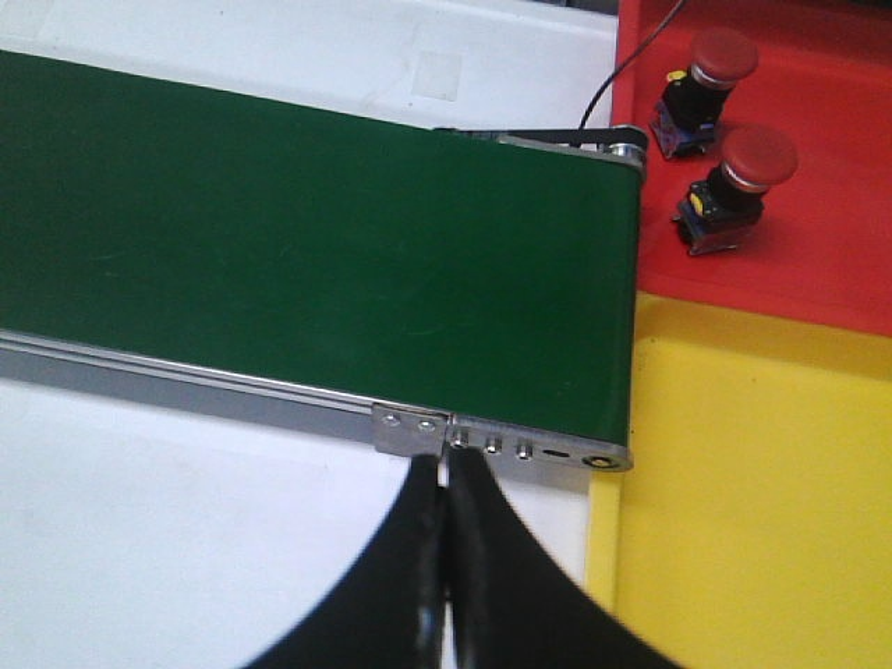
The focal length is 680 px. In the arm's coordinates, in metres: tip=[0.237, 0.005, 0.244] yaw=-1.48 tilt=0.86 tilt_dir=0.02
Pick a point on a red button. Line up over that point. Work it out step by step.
Red button: at (722, 52)
Where the gripper would land: (422, 626)
Error right in the picture ≈ 0.166 m
Error up in the picture ≈ 0.286 m
Picture right, in the arm's axes = (cos(yaw), sin(yaw)) = (cos(-1.48), sin(-1.48)) = (0.091, -0.996)
Picture up, in the arm's axes = (-sin(yaw), cos(yaw)) = (0.996, 0.091)
Move = error right × picture right + error up × picture up = 0.166 × (0.091, -0.996) + 0.286 × (0.996, 0.091) = (0.300, -0.139) m
Goal = tip + move = (0.237, 0.005) + (0.300, -0.139) = (0.537, -0.134) m
Distance to move = √(0.300² + (-0.139)²) = 0.331 m
Lined up before the move (within 0.02 m)? 0.331 ≥ 0.02, so no
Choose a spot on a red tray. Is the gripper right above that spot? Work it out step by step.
Red tray: at (813, 264)
Where the gripper would land: (422, 626)
Error right in the picture ≈ 0.235 m
Error up in the picture ≈ 0.198 m
Picture right, in the arm's axes = (cos(yaw), sin(yaw)) = (cos(-1.48), sin(-1.48)) = (0.091, -0.996)
Picture up, in the arm's axes = (-sin(yaw), cos(yaw)) = (0.996, 0.091)
Move = error right × picture right + error up × picture up = 0.235 × (0.091, -0.996) + 0.198 × (0.996, 0.091) = (0.219, -0.216) m
Goal = tip + move = (0.237, 0.005) + (0.219, -0.216) = (0.456, -0.211) m
Distance to move = √(0.219² + (-0.216)²) = 0.308 m
Lined up (within 0.02 m)? 0.308 ≥ 0.02, so no
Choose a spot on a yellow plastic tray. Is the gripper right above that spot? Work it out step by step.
Yellow plastic tray: at (742, 547)
Where the gripper would land: (422, 626)
Error right in the picture ≈ 0.158 m
Error up in the picture ≈ 0.035 m
Picture right, in the arm's axes = (cos(yaw), sin(yaw)) = (cos(-1.48), sin(-1.48)) = (0.091, -0.996)
Picture up, in the arm's axes = (-sin(yaw), cos(yaw)) = (0.996, 0.091)
Move = error right × picture right + error up × picture up = 0.158 × (0.091, -0.996) + 0.035 × (0.996, 0.091) = (0.049, -0.154) m
Goal = tip + move = (0.237, 0.005) + (0.049, -0.154) = (0.286, -0.149) m
Distance to move = √(0.049² + (-0.154)²) = 0.162 m
Lined up (within 0.02 m)? 0.162 ≥ 0.02, so no
